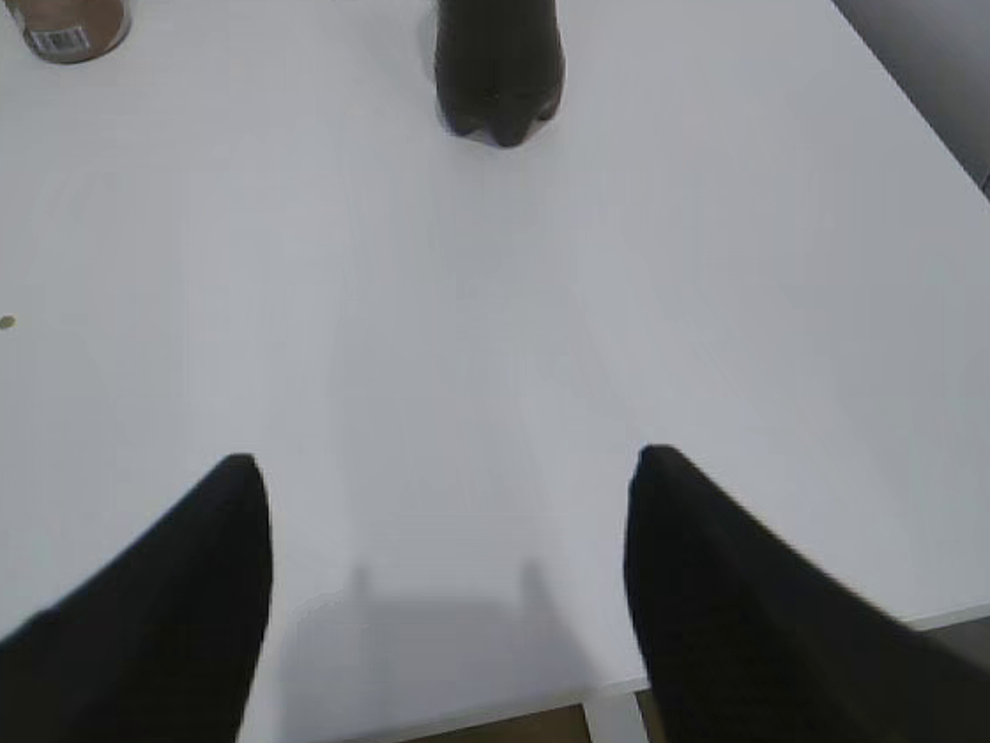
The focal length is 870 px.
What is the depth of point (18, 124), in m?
0.425
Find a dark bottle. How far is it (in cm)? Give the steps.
Pixel: (495, 36)
Endpoints: (436, 48), (561, 42)
Size in pixels = sqrt((561 - 436)^2 + (48 - 42)^2) = 125 px
Real size ≈ 5.2 cm
Depth = focal length * real size / size in pixels = 870 * 5.2 / 125 = 36.2 cm
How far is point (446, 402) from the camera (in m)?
0.316
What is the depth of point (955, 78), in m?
0.398
